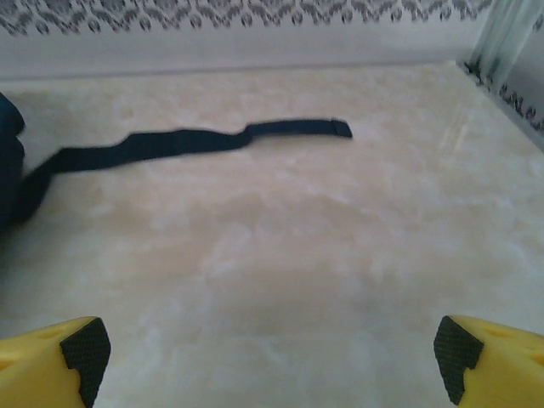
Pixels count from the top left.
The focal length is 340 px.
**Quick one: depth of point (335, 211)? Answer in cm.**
about 23.7 centimetres

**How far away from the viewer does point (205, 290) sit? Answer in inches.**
about 7.7 inches

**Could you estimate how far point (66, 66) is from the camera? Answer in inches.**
about 16.2 inches

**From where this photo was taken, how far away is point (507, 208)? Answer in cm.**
about 23.6 centimetres

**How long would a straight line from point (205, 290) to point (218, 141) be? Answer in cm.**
about 14.1 centimetres

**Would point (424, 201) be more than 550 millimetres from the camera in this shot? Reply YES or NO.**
NO

